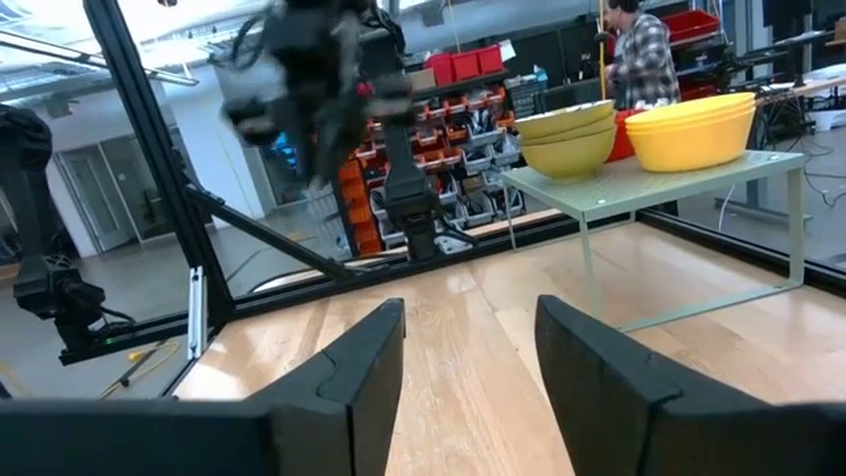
The plain yellow bowl seen at [571, 159] on the left side of the tool? Return JSON.

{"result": false}

The yellow mini bowl seen at [701, 107] on the left side of the tool? Return JSON.

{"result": false}

Camera frame question: should the TCP go up or down to point at the yellow mini bowl seen at [701, 107]? Return JSON.

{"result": "up"}

By how much should the gripper move forward to bring its tips level with the yellow mini bowl seen at [701, 107] in inches? Roughly is fine. Return JSON.

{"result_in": 13}

Ignoring left-right and up-down, how far ahead of the fingers along the approach axis is the plain yellow bowl seen at [571, 159] in inches? Roughly is fine. Return JSON.

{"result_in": 15}

